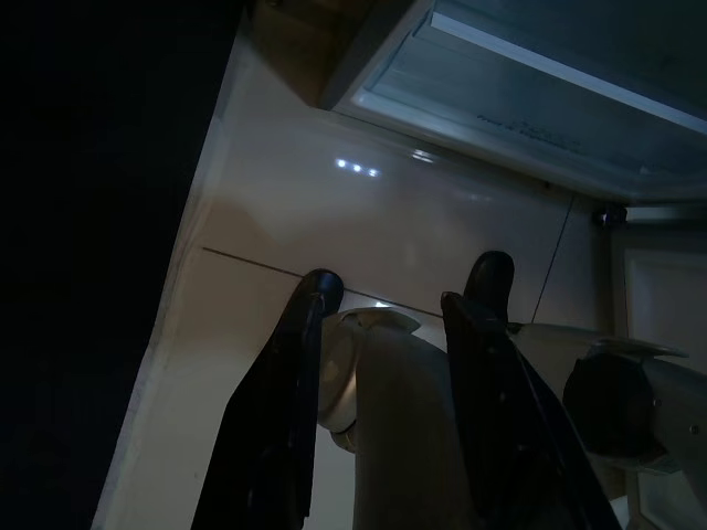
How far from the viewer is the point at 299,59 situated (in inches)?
24.38

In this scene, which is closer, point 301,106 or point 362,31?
point 362,31

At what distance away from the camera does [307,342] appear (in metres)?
0.086

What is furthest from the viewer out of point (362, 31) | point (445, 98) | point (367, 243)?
point (367, 243)

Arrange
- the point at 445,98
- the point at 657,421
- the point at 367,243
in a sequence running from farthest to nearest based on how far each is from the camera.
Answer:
the point at 367,243
the point at 445,98
the point at 657,421

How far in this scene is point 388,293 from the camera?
2.251 ft

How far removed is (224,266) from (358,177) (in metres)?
0.229

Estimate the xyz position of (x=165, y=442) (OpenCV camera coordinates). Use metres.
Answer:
(-0.274, 0.255, 0.640)

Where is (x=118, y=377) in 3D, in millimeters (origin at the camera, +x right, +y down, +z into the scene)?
(-329, 157, 618)

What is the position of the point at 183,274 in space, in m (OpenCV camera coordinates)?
(-0.240, 0.015, 0.624)

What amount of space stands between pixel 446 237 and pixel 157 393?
47.9 cm

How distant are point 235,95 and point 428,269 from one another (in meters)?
0.373

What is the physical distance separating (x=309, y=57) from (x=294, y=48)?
0.080 feet

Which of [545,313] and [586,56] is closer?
[586,56]

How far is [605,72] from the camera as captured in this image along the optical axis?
1.389 feet

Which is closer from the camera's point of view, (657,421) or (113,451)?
(657,421)

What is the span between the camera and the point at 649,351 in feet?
1.127

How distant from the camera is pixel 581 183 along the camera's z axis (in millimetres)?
679

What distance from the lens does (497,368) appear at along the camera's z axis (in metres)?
0.079

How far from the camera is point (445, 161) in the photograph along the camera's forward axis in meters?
0.677

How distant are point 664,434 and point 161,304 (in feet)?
1.894

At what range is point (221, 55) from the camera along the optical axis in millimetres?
600

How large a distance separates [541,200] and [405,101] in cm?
30.2
